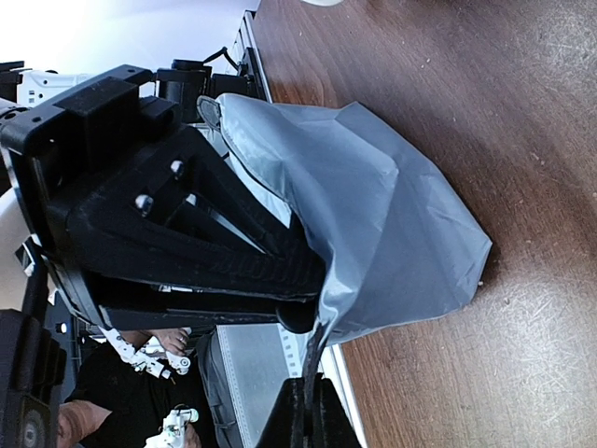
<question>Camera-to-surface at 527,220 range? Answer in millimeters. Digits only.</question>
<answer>121</answer>
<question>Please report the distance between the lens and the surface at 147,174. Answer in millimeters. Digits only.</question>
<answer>91</answer>
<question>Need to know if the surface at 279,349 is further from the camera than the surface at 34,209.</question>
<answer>yes</answer>
